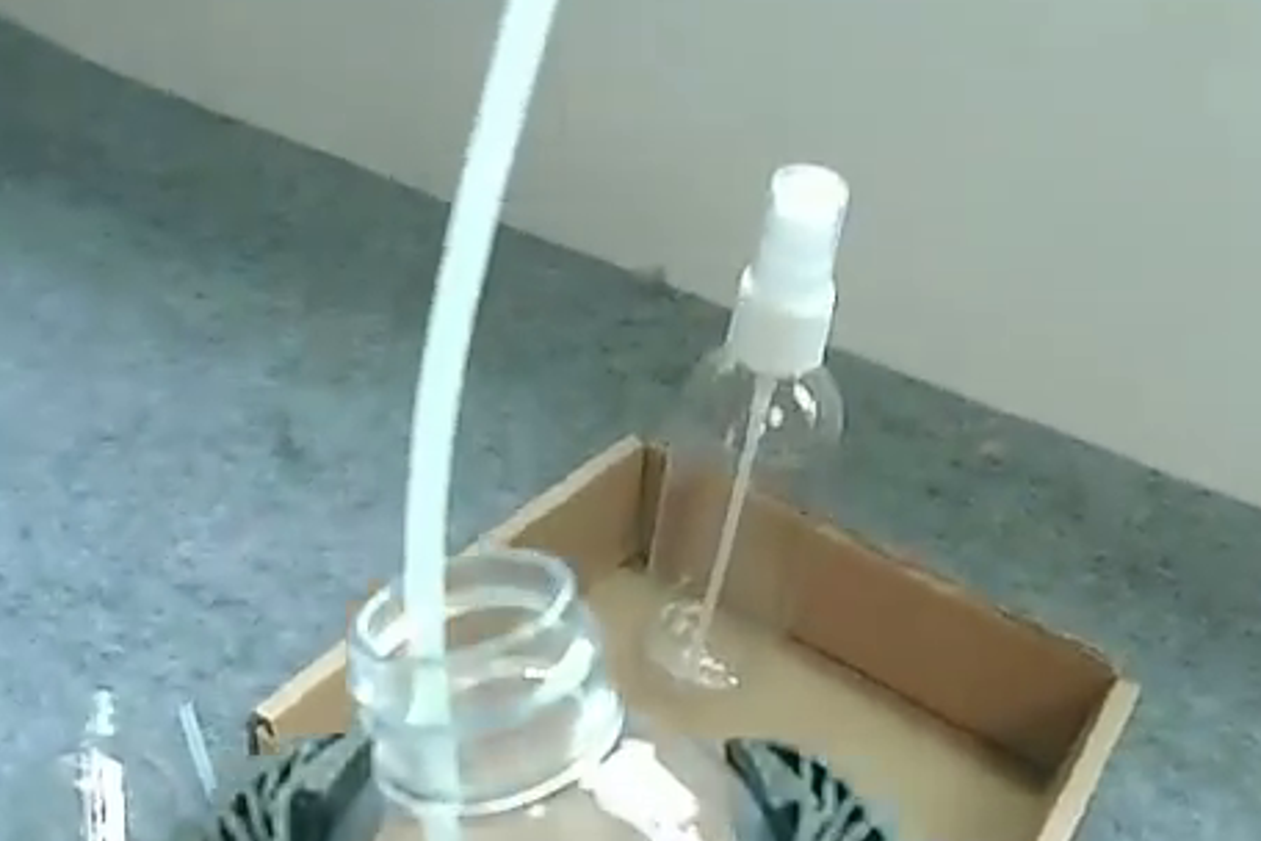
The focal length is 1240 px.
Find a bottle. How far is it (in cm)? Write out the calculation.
Pixel: (753, 430)
Endpoints: (681, 406), (835, 450)
Size in the image = √((835 − 681)² + (450 − 406)²) = 160 px
True size ≈ 4.0 cm
Distance from the camera = focal length × true size ÷ size in the image = 1240 × 4.0 ÷ 160 = 31.0 cm
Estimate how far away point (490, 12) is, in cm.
52.2
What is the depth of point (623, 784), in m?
0.106
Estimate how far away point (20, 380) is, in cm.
42.7
